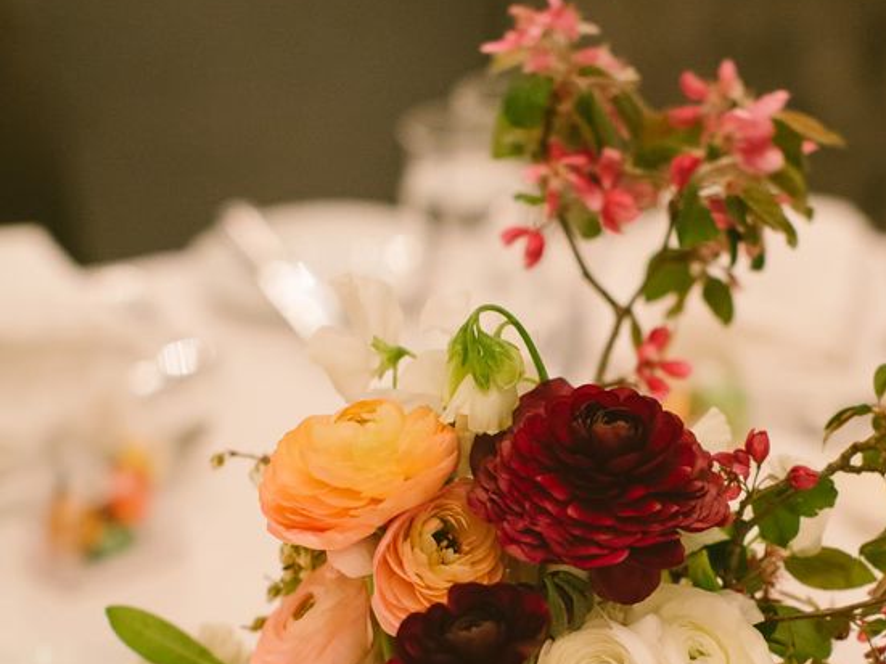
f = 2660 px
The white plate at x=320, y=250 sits 165 cm from the camera.
